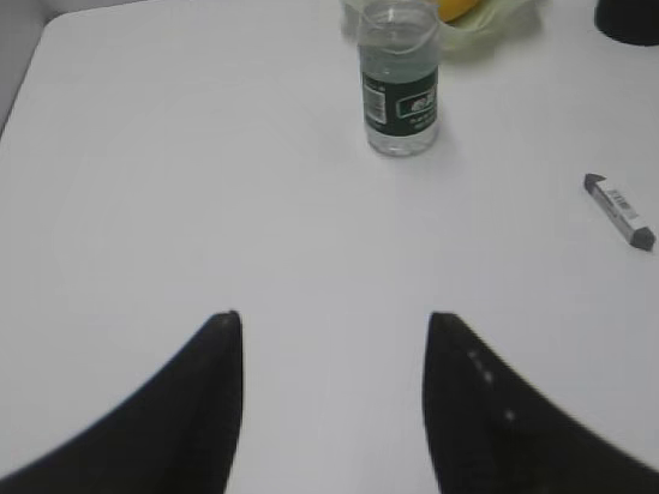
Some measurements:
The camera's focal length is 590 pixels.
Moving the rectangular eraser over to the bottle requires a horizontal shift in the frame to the left.
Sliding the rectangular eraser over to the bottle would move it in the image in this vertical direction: up.
